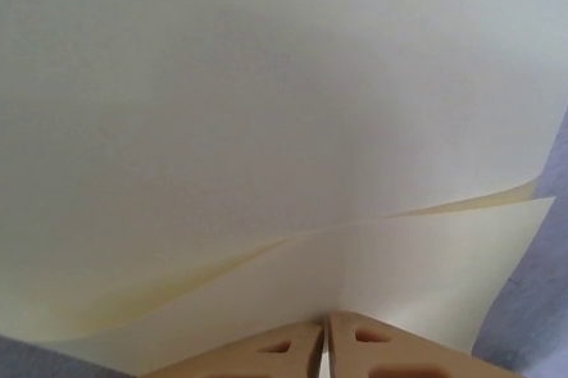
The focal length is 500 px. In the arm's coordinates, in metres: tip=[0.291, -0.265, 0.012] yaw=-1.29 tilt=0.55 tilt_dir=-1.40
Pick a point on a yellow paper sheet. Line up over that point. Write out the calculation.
Yellow paper sheet: pixel (254, 65)
Where the gripper would land: (315, 334)
Gap right in the picture ≈ -0.010 m
Gap up in the picture ≈ 0.055 m
Picture right, in the arm's axes = (cos(yaw), sin(yaw)) = (cos(-1.29), sin(-1.29)) = (0.277, -0.961)
Picture up, in the arm's axes = (-sin(yaw), cos(yaw)) = (0.961, 0.277)
Move = gap right * picture right + gap up * picture up = -0.010 * (0.277, -0.961) + 0.055 * (0.961, 0.277) = (0.050, 0.025) m
New position = tip + move = (0.291, -0.265) + (0.050, 0.025) = (0.341, -0.240) m
Length of the move = sqrt(0.050^2 + 0.025^2) = 0.056 m
Lined up to begin with (within 0.02 m)? 0.056 >= 0.02, so no
